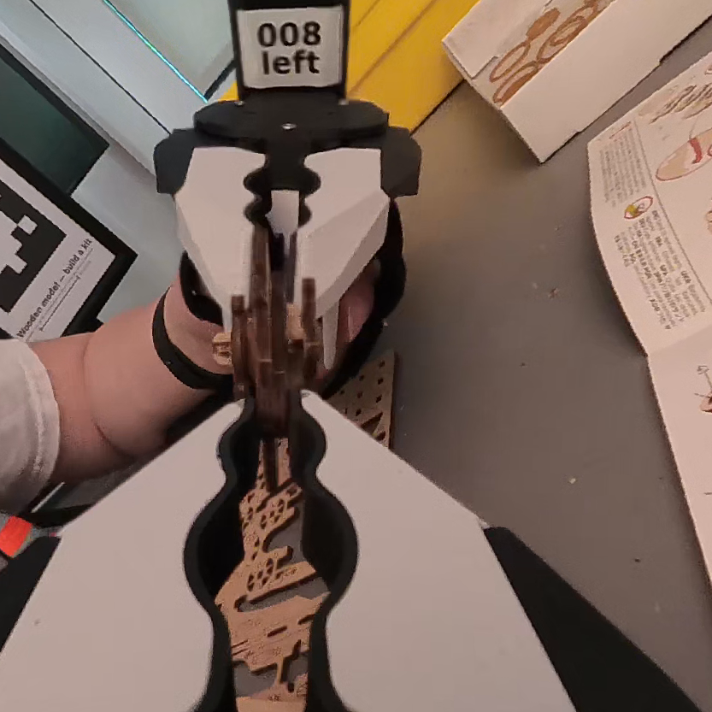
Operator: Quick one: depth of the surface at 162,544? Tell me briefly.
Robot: 0.088 m.
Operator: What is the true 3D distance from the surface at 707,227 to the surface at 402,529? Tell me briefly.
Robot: Around 0.157 m.
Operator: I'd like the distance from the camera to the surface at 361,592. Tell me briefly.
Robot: About 0.082 m.
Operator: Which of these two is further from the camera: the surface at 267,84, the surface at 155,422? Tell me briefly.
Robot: The surface at 155,422 is deeper.
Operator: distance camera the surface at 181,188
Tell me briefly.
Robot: Roughly 0.212 m.
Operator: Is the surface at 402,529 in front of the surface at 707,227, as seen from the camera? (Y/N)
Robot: Y
